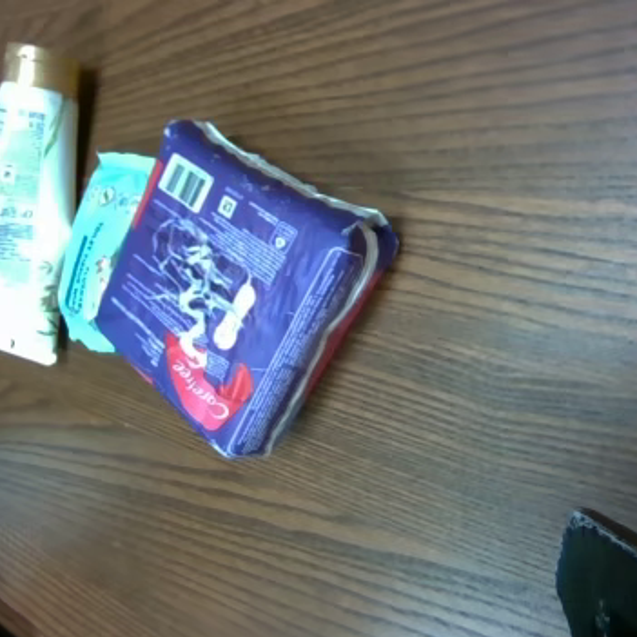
After a horizontal flip of this photo, the gripper would be on which side of the teal packet near (117, 187): right or left?
Answer: Left.
If the camera were rotated 180 degrees about its viewing axis, would the teal packet near (117, 187) appear to the right of the gripper?
Answer: Yes.
